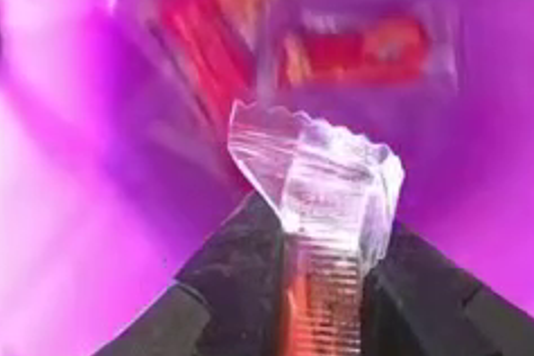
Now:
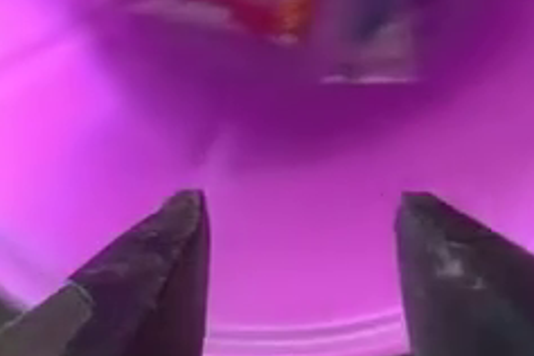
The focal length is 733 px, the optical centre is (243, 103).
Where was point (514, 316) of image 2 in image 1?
on the gripper
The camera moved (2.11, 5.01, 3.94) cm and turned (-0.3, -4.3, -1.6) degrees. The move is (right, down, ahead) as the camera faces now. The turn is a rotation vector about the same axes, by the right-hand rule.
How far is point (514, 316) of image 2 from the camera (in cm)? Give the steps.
Match in image 1: it moves with the camera, so can't triangulate
Depth by eye ≈ 7.0 cm
